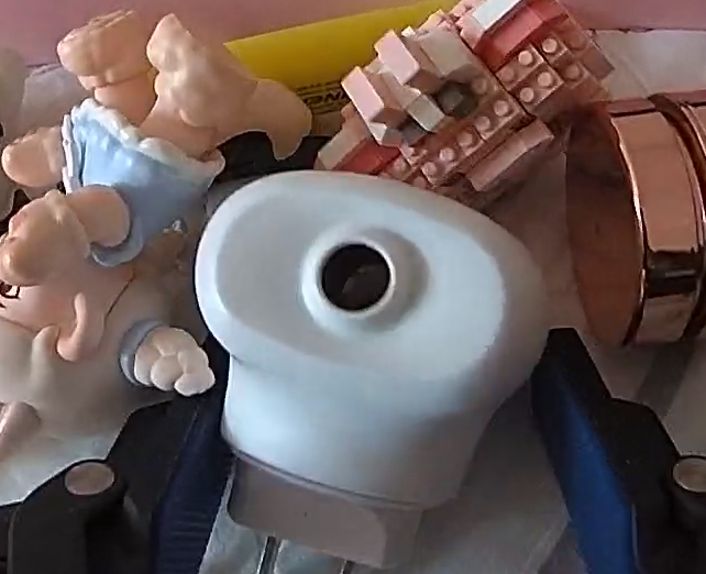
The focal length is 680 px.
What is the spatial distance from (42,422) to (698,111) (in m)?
0.120

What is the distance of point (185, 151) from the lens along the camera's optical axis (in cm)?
9.6

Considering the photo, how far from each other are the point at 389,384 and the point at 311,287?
15 millimetres

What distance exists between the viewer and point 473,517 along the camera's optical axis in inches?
4.34

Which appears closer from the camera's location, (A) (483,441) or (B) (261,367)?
(B) (261,367)

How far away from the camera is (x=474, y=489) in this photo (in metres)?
0.112

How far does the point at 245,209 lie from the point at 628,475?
6.1cm

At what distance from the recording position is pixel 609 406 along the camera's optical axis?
0.093 metres

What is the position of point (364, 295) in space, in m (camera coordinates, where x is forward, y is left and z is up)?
(0.086, -0.001, -0.001)

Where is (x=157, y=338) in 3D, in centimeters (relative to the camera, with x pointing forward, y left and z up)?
(10.0, 2.9, -0.8)

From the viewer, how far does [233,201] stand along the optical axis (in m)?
0.089

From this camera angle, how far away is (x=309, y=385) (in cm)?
8.7

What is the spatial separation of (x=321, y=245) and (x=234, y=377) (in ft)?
0.079

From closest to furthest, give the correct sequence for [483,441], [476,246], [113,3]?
[476,246]
[483,441]
[113,3]

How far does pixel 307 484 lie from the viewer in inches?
3.67

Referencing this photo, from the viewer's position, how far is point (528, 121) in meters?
0.104

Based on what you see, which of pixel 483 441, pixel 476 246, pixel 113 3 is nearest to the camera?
pixel 476 246

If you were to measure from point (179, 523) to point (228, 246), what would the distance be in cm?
3.7

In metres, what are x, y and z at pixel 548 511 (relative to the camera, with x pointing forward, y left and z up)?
(0.109, -0.033, -0.040)

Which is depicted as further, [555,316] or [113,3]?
[113,3]

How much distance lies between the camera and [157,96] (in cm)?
9.6

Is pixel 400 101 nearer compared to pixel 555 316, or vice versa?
pixel 400 101

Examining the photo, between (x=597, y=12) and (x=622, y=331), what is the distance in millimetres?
100
